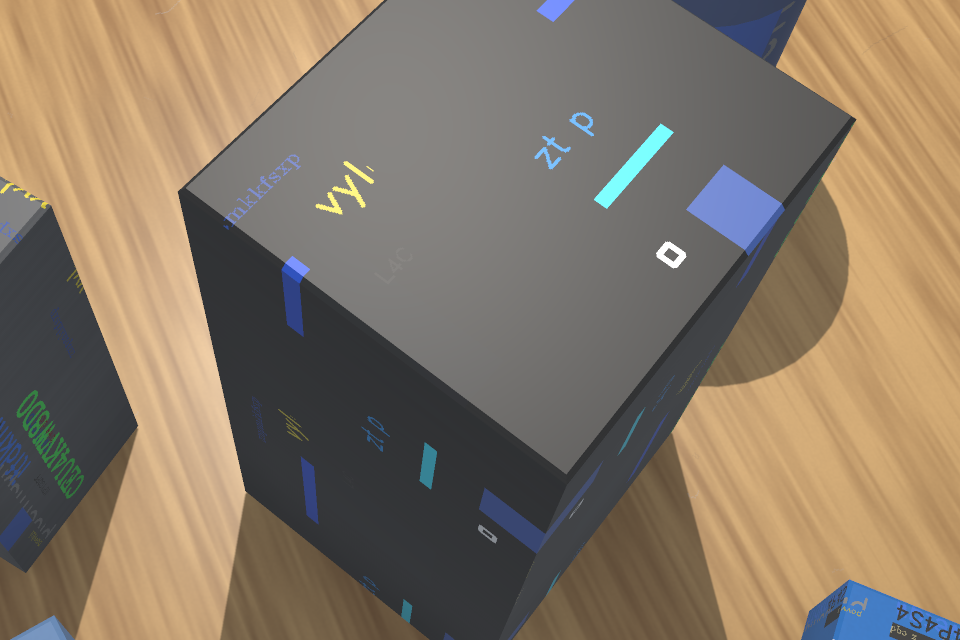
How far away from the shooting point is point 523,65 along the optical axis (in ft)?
0.625

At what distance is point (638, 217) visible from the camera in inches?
7.12

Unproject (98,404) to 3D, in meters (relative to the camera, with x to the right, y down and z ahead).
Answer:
(-0.077, 0.017, 0.266)

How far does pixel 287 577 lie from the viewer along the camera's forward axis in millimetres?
282

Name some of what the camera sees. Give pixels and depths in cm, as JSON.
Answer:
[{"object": "box", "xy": [490, 279], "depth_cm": 17.5}]

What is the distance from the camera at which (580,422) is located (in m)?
0.167

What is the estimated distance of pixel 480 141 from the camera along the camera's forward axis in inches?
7.25

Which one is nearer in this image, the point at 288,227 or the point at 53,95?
the point at 288,227

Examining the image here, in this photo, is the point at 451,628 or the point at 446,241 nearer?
the point at 446,241

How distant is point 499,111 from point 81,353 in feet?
0.340

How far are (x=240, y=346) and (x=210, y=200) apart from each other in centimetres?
4.0

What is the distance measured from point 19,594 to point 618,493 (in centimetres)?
12.6

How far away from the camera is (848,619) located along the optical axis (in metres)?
0.260

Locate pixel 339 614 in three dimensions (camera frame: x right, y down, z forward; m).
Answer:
(-0.030, 0.062, 0.279)

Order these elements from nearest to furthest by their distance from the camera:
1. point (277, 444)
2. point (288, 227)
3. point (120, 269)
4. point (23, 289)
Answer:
1. point (288, 227)
2. point (23, 289)
3. point (277, 444)
4. point (120, 269)

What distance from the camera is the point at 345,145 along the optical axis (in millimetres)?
182

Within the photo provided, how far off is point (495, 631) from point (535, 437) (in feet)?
0.273

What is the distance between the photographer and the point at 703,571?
0.952 ft
